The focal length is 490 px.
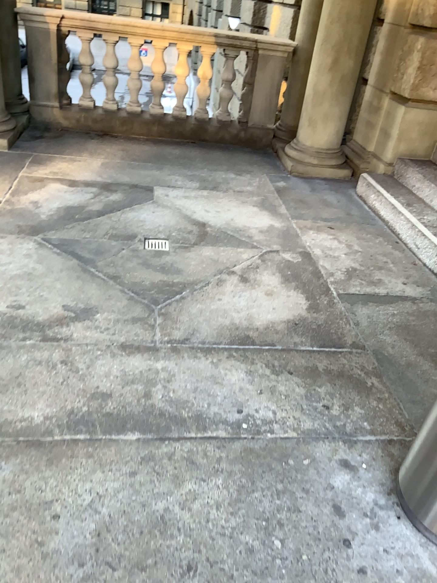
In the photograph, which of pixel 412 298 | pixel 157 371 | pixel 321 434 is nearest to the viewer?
pixel 321 434

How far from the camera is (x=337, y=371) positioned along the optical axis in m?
2.10

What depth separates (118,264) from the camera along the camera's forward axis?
8.75 ft

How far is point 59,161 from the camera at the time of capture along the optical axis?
400 cm

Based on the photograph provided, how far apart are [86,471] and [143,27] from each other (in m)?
4.10

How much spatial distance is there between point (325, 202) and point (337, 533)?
289cm

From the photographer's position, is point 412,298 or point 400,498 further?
point 412,298

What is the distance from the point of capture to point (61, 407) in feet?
5.69

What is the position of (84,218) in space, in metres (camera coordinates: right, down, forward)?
(-0.86, -0.43, 3.12)

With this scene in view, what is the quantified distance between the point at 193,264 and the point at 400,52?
258 cm

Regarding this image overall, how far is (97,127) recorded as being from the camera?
15.6ft

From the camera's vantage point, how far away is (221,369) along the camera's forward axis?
2037 mm

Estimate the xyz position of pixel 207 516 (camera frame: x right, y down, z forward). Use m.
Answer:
(-0.03, 0.69, 1.45)

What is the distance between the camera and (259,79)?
4707mm

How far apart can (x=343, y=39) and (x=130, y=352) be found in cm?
327

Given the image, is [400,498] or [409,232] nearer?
[400,498]

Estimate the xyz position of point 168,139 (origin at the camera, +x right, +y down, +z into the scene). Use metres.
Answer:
(-0.50, -1.47, 4.89)

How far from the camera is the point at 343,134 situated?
4.59 metres

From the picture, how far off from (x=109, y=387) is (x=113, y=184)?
222cm

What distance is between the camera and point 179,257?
2826 mm

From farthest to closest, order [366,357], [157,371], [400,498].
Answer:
1. [366,357]
2. [157,371]
3. [400,498]

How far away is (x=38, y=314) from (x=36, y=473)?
85cm

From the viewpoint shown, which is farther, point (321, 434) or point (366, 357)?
point (366, 357)
